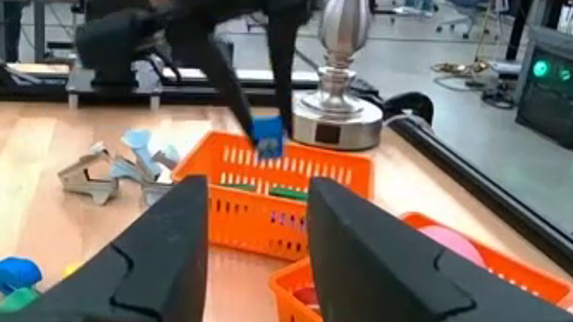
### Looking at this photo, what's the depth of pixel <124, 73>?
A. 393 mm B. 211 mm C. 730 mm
C

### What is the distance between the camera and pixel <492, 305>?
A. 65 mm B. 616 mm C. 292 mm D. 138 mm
A

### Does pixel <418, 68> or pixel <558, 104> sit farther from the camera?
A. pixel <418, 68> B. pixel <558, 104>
A

